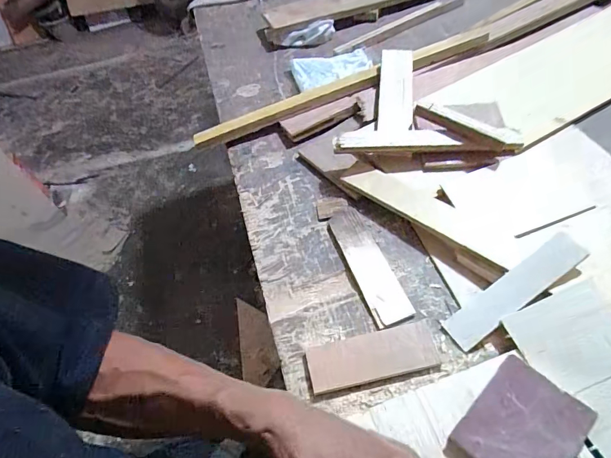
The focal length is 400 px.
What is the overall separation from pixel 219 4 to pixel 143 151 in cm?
139.0

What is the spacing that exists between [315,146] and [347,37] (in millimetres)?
377

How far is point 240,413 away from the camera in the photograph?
10.58 inches

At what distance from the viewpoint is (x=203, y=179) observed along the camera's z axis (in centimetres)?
197.8

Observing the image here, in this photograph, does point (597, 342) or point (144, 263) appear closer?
point (597, 342)

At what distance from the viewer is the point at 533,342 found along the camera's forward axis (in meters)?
0.399

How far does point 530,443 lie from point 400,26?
0.792 meters

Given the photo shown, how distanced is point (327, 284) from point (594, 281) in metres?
0.286

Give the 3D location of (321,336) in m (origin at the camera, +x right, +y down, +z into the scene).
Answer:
(0.018, 0.125, 0.460)

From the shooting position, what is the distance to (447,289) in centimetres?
47.5

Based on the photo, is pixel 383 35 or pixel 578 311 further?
pixel 383 35

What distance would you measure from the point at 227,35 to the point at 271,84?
27.5 cm

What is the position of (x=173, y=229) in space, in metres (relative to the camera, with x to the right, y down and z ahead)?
(-0.615, 0.004, 1.844)

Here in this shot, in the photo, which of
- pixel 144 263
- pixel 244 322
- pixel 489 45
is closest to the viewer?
pixel 489 45

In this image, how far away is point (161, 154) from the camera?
221.8 cm

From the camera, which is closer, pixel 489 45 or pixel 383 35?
pixel 489 45

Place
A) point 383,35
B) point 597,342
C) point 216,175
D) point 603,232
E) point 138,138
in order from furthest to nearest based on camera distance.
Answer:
point 138,138 → point 216,175 → point 383,35 → point 603,232 → point 597,342

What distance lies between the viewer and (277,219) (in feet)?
1.883

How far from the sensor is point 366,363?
1.394 feet

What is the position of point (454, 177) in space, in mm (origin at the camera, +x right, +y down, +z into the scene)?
(206, -71, 546)

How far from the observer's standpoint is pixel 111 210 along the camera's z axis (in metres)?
2.009

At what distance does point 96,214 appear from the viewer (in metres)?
1.997

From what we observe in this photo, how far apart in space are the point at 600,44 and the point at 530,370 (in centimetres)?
66.1
